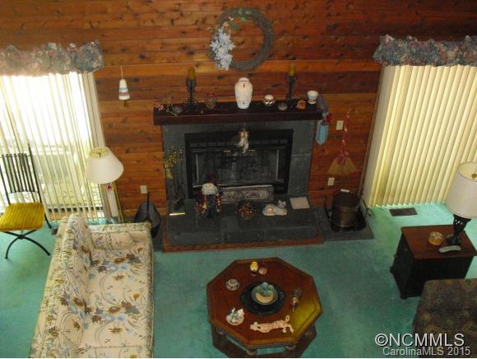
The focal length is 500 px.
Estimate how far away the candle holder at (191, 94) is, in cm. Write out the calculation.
Opposite edges: (191, 78), (191, 110)
Actual size ≈ 31.2 cm
Apparent size = 110 - 78 = 32 px
Distance from the camera = focal length × actual size / apparent size = 500 × 31.2 / 32 = 487.5 cm
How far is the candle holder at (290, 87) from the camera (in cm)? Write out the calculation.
Opposite edges: (292, 75), (289, 104)
Actual size ≈ 29.7 cm
Apparent size = √((292 - 289)² + (104 - 75)²) = 29 px
Distance from the camera = focal length × actual size / apparent size = 500 × 29.7 / 29 = 512.1 cm
